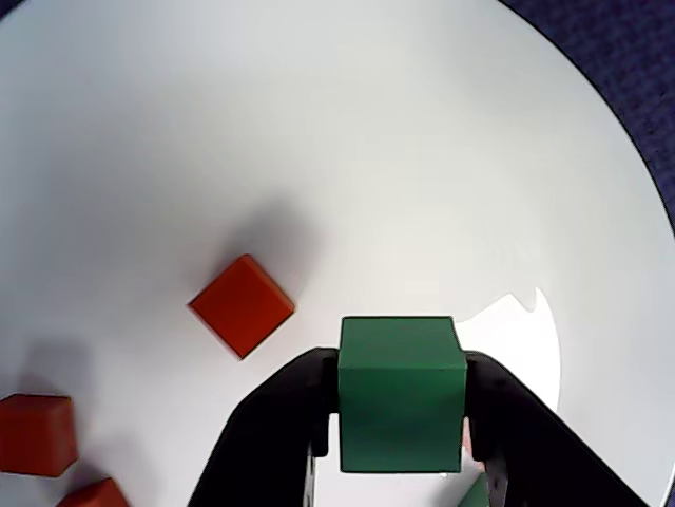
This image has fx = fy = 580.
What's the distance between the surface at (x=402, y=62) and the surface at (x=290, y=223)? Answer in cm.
6.7 centimeters
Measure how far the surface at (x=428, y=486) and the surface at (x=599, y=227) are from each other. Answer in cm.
11.4 centimeters
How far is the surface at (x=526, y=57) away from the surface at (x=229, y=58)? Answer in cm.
10.8 centimeters
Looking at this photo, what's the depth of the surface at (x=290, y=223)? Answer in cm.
18.5 centimeters
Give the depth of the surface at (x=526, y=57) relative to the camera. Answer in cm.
20.1 centimeters
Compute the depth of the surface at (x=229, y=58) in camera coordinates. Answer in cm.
18.1 centimeters
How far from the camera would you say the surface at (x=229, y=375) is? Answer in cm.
18.1 centimeters
